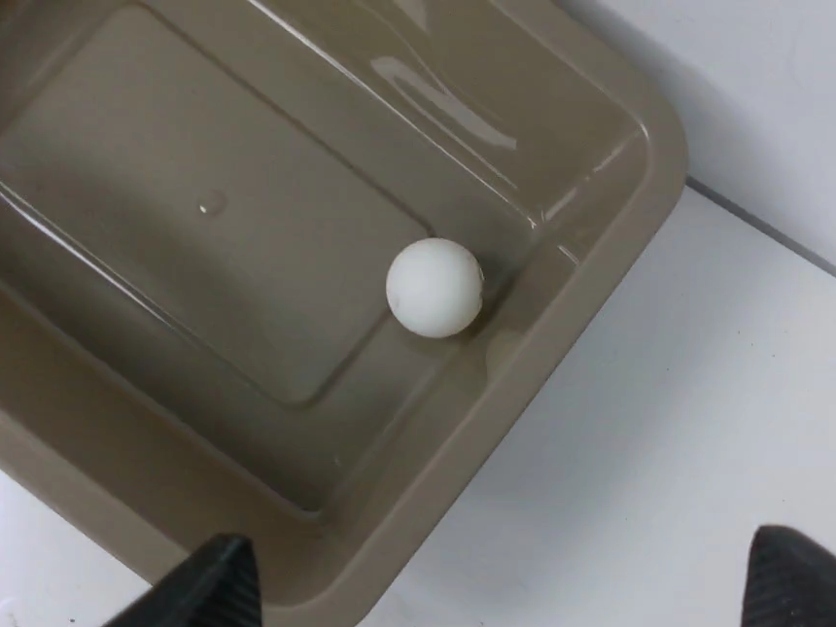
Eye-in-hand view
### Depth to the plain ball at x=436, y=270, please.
338 millimeters

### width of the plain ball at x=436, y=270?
37 millimeters

